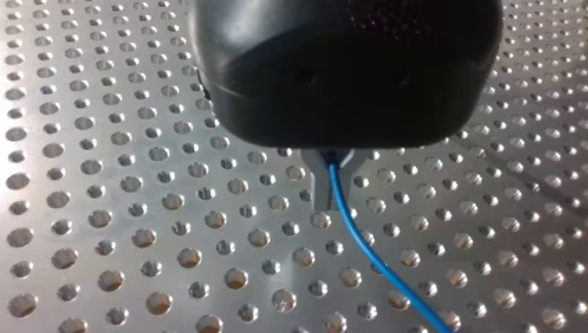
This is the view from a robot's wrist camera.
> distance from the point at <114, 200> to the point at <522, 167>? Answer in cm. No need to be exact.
20 cm
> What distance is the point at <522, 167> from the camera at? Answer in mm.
222 mm
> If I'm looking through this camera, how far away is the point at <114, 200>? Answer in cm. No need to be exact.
18 cm
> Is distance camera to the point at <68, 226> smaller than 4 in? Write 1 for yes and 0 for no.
0
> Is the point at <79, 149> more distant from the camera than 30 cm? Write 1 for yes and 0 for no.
0
